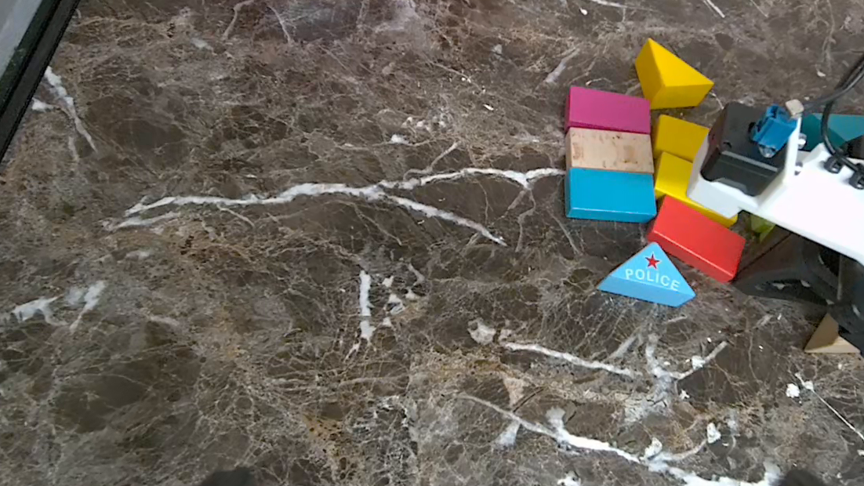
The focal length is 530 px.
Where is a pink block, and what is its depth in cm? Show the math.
Location: (597, 108)
Edges: (568, 106), (649, 113)
Size in pixels = √((649 - 568)² + (113 - 106)²) = 81 px
True size ≈ 6.0 cm
Distance from the camera = focal length · true size / size in pixels = 530 · 6.0 / 81 = 39.3 cm
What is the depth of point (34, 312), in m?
0.287
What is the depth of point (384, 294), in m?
0.319
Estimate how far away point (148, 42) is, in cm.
35.9
